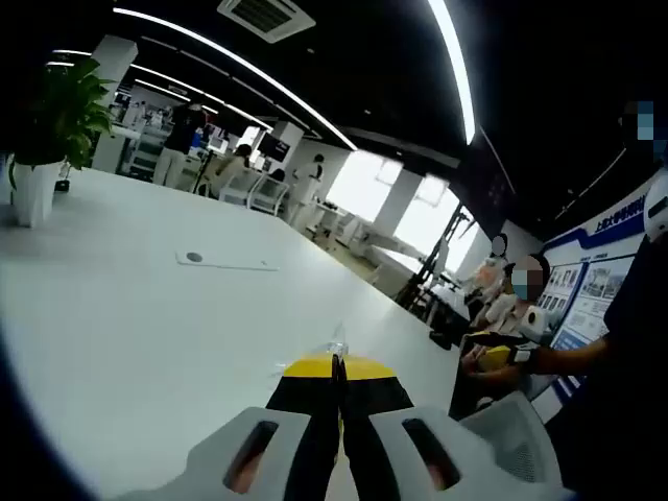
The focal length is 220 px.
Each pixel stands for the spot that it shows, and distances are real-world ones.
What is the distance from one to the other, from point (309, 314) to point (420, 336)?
0.402 m

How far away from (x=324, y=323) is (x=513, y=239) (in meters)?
4.956

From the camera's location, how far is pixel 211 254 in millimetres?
483

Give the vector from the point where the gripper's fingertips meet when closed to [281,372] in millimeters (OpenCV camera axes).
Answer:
(-80, 128, 158)

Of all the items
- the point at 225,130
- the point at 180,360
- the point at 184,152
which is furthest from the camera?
the point at 225,130

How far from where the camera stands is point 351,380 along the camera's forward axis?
0.240ft

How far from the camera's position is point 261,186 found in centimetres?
287.5

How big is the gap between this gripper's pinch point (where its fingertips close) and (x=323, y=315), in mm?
396

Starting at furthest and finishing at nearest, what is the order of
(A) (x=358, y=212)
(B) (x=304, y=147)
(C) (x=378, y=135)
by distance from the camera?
(B) (x=304, y=147) → (A) (x=358, y=212) → (C) (x=378, y=135)

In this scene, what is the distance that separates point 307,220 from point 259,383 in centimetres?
445.1

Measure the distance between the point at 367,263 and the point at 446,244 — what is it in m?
4.073

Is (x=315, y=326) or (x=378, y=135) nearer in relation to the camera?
(x=315, y=326)

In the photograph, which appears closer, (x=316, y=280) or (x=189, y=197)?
(x=316, y=280)

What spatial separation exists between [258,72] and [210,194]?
8.373 ft

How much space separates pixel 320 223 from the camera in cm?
502.8

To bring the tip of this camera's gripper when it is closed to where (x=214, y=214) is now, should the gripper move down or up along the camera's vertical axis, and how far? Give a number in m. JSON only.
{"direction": "up", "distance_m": 0.189}

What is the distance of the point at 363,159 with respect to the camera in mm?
5660

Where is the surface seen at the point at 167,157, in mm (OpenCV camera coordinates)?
(-1915, -1053, 1771)

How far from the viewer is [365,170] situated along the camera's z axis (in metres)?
5.587

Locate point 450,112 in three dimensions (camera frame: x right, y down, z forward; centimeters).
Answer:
(159.8, -196.1, 238.0)

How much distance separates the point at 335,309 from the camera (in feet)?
1.866

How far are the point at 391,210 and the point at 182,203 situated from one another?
16.107 feet

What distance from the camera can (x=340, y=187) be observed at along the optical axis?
5839 mm

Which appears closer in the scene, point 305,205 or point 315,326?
point 315,326

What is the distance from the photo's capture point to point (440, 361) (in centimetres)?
53.8

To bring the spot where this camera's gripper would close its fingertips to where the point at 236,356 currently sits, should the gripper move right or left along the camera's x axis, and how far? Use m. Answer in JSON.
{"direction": "left", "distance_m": 0.141}

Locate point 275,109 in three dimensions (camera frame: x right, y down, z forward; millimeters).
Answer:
(-1804, -4081, 5249)
